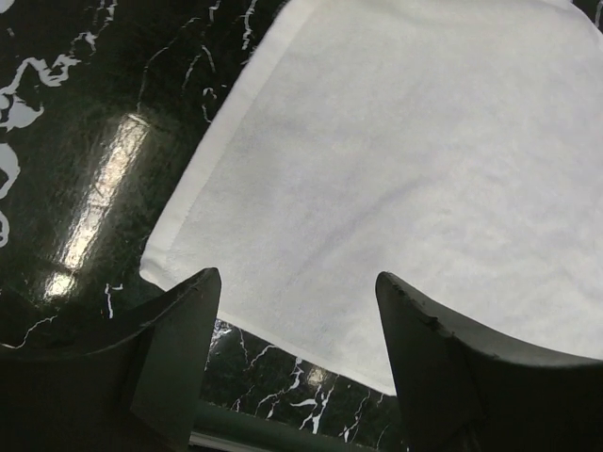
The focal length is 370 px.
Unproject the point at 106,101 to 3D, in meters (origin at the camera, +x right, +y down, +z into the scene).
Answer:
(-0.119, -0.078, 0.221)

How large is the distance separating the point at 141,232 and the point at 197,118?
84 mm

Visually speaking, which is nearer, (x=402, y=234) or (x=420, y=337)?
(x=420, y=337)

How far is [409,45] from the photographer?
0.263 meters

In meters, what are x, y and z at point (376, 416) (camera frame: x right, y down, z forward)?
(0.068, 0.173, 0.338)

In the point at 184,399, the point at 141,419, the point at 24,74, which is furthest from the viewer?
the point at 24,74

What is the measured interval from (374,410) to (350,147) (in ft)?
0.780

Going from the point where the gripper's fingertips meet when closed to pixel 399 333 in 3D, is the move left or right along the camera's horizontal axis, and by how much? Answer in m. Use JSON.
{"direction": "right", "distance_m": 0.031}

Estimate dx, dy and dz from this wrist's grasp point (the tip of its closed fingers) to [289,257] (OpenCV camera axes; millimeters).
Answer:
(-8, 2, 128)

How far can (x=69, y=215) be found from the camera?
23.0 centimetres

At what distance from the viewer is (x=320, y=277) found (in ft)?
0.944

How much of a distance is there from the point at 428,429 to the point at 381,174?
0.216 metres

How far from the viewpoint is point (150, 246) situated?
248 mm

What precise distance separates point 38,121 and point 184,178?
8.8 cm

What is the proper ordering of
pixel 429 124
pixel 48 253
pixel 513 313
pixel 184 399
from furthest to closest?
pixel 513 313
pixel 429 124
pixel 48 253
pixel 184 399

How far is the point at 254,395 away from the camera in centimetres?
29.8

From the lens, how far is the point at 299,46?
243 millimetres

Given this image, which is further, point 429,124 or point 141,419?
point 429,124

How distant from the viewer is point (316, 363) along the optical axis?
1.003ft

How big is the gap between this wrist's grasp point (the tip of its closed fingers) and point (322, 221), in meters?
0.132

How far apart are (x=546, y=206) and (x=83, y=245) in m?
0.379

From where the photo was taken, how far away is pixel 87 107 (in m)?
0.219

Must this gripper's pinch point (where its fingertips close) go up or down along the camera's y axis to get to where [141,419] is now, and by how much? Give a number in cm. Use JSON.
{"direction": "down", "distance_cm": 2.1}

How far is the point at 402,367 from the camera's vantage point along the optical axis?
11.2cm

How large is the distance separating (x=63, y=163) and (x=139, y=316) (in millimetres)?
181

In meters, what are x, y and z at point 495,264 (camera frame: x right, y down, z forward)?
(0.175, 0.031, 0.331)

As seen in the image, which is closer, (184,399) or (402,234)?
(184,399)
